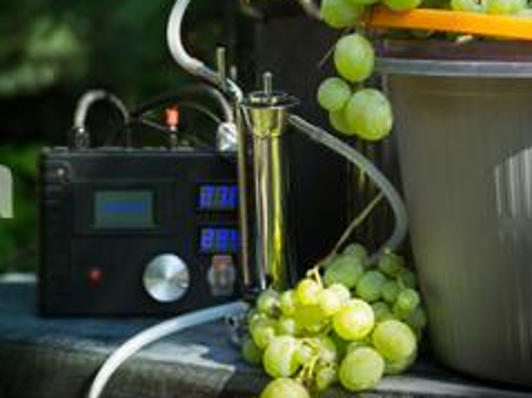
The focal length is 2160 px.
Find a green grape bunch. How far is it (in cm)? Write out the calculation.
Position in the image: (337, 327)
Endpoints: (252, 363), (417, 292)
Span in pixels = √((417 − 252)² + (363 − 292)²) = 180 px
Real span ≈ 12.0 cm
Distance = focal length × real span / span in pixels = 2160 × 12.0 / 180 = 144.0 cm
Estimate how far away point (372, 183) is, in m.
1.58
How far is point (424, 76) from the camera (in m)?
1.41
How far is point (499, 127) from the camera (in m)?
1.38
